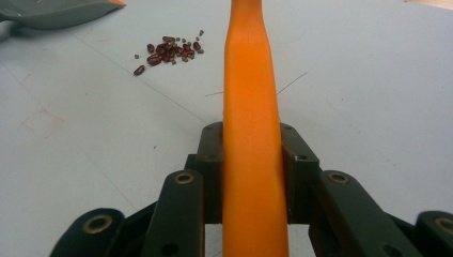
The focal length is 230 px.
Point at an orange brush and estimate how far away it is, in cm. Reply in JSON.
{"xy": [249, 107], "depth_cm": 9.2}
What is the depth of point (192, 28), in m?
0.309
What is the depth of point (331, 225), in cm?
5.8
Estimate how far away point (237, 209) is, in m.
0.075
